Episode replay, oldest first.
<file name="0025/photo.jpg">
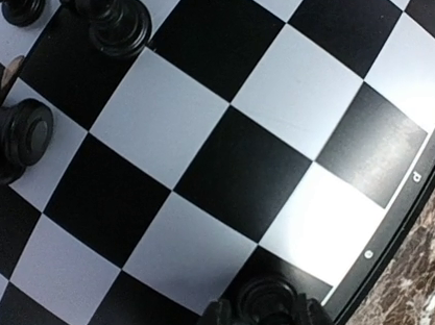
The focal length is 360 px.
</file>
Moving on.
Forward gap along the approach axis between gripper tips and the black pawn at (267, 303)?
0.5 centimetres

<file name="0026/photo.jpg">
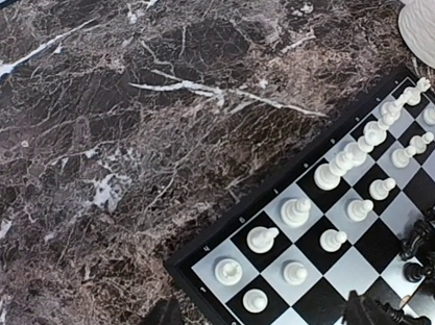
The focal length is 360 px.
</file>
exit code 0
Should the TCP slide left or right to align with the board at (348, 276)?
right

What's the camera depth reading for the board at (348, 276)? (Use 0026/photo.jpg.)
23.4 centimetres

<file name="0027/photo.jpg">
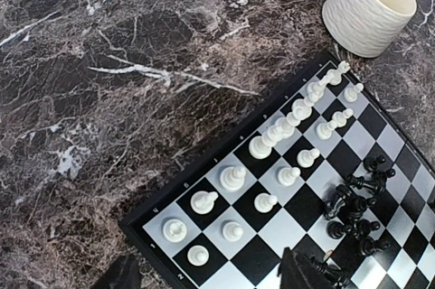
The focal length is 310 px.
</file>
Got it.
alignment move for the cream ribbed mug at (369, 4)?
right 17.6 centimetres and up 6.8 centimetres

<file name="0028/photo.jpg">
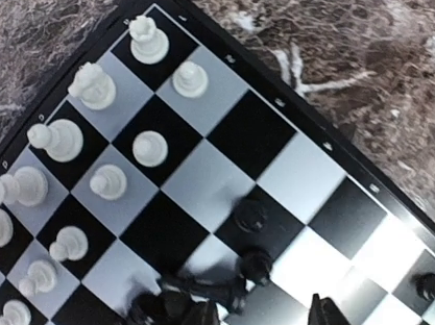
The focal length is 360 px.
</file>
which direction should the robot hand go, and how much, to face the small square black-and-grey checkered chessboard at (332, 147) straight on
right 3.5 centimetres and up 0.7 centimetres

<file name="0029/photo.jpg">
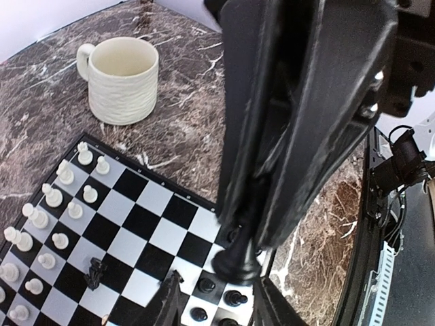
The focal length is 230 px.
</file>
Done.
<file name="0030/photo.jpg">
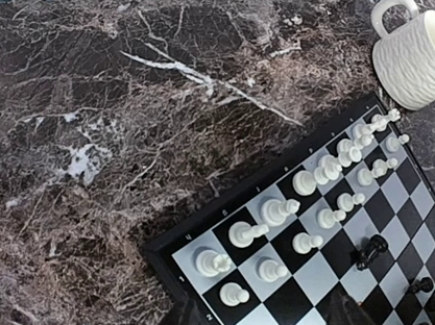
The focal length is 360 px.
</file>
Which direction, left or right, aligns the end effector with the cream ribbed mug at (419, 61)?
right

